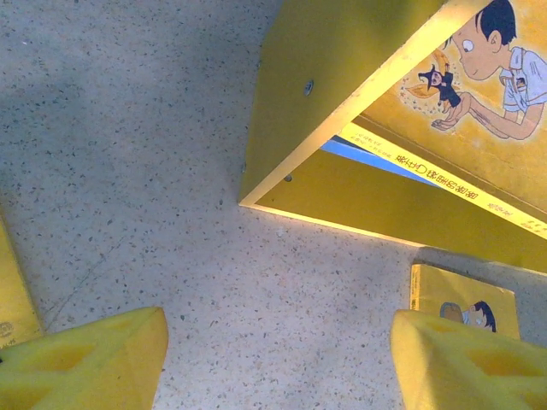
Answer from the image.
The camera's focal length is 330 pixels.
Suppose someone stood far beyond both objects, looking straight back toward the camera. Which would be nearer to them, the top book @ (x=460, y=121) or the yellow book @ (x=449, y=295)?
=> the yellow book
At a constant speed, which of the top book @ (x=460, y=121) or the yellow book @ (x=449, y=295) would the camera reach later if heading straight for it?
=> the yellow book
